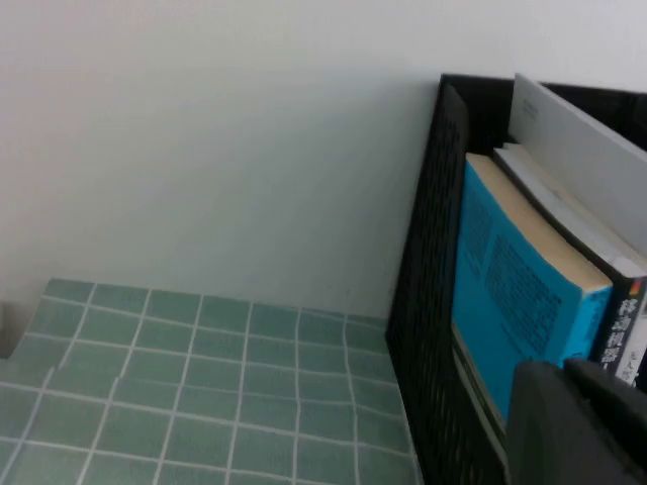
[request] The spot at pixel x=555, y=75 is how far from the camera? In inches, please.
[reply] about 20 in
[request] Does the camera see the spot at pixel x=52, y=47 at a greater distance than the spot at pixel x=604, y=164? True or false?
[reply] true
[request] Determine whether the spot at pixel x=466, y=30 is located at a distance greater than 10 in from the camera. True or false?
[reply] true
